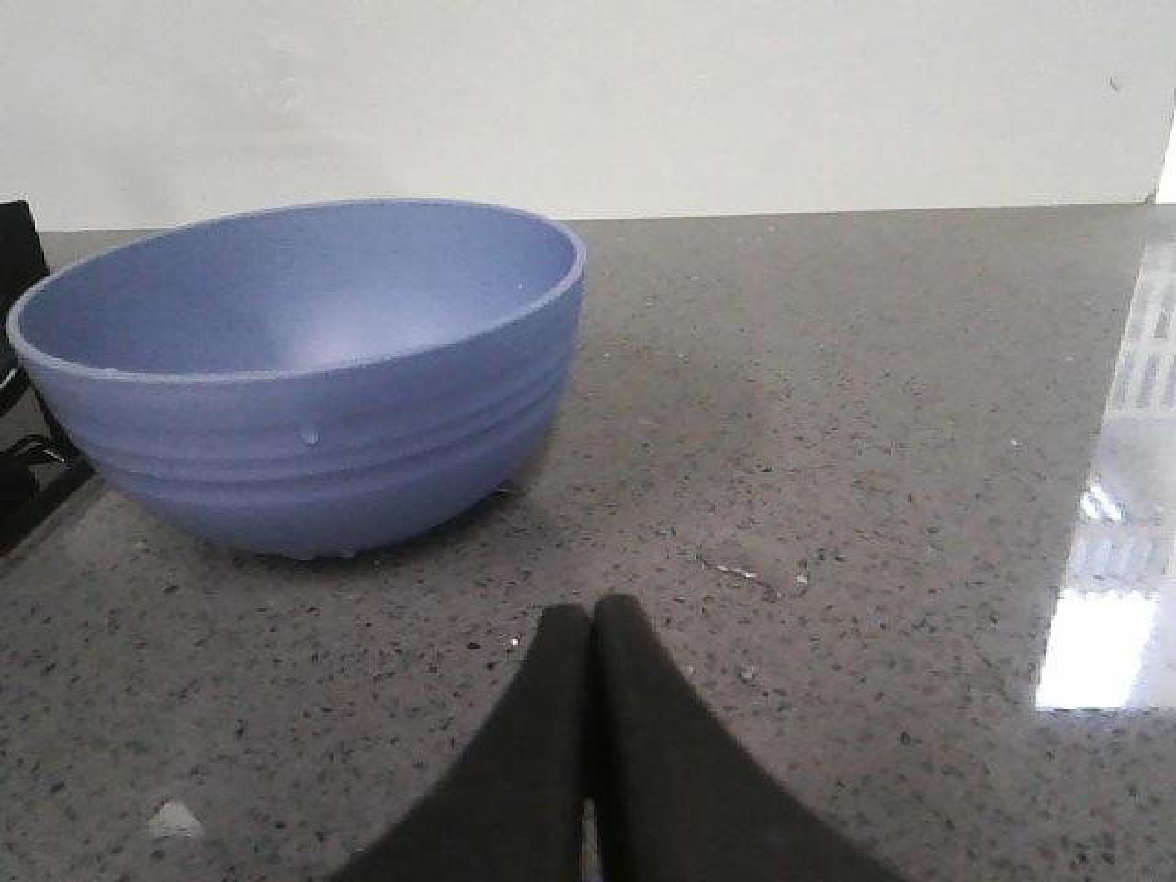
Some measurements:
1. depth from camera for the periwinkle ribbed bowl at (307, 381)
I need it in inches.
The camera is 7.3 inches from the periwinkle ribbed bowl at (307, 381).
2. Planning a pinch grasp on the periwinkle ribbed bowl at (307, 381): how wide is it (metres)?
My estimate is 0.121 metres.
